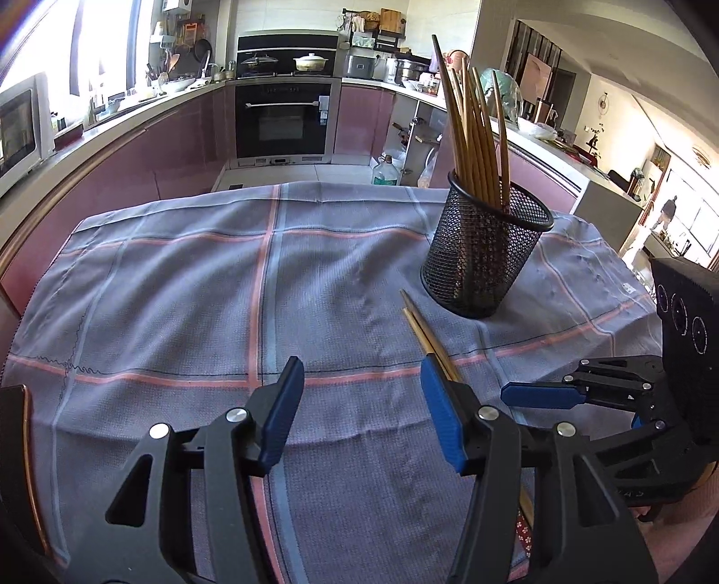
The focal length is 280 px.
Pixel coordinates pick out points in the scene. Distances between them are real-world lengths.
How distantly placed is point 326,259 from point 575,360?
9.77 inches

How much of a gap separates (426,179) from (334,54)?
1607 millimetres

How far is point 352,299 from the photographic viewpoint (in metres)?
0.21

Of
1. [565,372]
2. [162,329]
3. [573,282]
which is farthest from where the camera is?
[573,282]

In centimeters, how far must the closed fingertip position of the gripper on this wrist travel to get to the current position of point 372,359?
4.9

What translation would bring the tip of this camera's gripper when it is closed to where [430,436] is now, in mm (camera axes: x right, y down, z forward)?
(41, 53, 15)

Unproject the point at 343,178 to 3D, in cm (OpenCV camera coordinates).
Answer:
(-14.7, -88.8, 206.3)

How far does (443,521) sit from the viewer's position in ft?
0.35

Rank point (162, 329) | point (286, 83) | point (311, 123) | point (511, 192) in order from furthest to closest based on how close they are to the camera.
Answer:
point (311, 123) → point (286, 83) → point (511, 192) → point (162, 329)

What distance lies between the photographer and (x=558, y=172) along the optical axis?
619 millimetres

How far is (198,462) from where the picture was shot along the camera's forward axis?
60 millimetres

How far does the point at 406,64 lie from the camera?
149.8 cm

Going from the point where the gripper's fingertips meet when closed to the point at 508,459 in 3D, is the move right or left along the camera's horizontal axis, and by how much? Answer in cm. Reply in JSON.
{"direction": "right", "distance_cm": 4.0}

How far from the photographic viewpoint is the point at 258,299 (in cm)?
19.5

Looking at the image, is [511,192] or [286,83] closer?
[511,192]

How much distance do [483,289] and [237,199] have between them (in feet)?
0.88

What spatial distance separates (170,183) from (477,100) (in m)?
1.15

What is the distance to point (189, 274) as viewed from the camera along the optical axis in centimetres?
19.8

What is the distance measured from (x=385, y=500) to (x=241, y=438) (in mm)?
96

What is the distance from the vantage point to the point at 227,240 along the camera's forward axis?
0.23 metres

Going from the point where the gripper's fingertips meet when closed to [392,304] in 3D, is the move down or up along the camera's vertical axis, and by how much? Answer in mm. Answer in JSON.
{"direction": "up", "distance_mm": 24}

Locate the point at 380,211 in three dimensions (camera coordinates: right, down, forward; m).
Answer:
(0.021, -0.090, 0.308)

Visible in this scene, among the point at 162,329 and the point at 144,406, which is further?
the point at 162,329

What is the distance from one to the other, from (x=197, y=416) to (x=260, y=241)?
16.3 centimetres

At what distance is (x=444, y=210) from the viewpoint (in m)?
0.20

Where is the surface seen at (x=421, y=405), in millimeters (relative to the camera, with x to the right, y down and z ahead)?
(37, 72, 159)

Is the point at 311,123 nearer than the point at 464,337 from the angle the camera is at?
No
